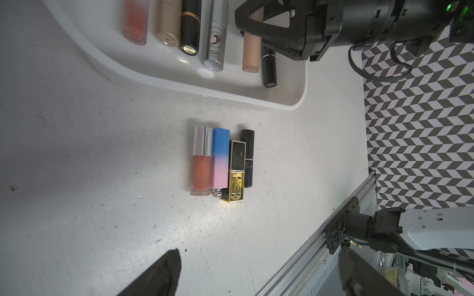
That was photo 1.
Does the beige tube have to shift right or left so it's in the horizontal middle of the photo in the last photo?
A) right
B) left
A) right
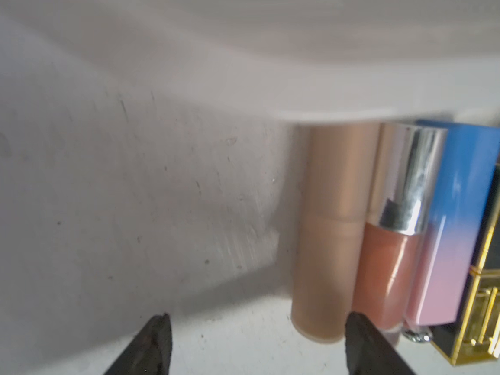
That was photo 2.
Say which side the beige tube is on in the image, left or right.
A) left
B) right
B) right
